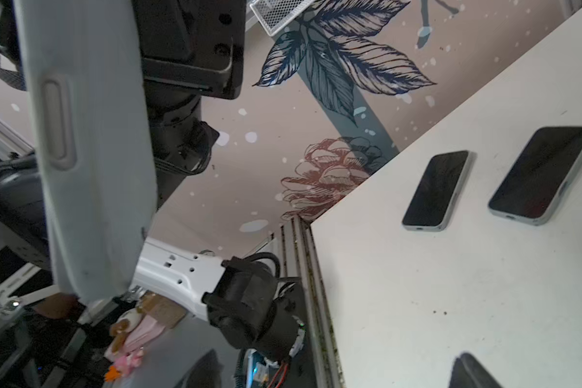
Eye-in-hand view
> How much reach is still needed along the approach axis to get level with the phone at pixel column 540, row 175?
Close to 12.0 inches.
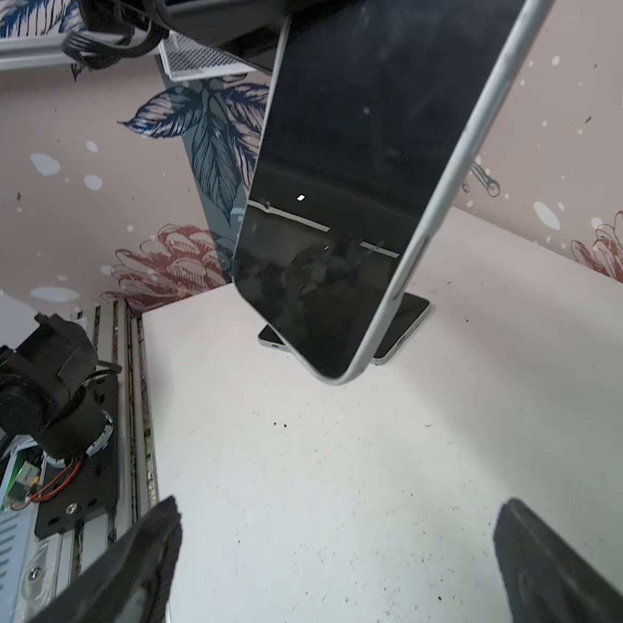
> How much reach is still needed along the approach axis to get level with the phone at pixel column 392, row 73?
Close to 2.0 inches.
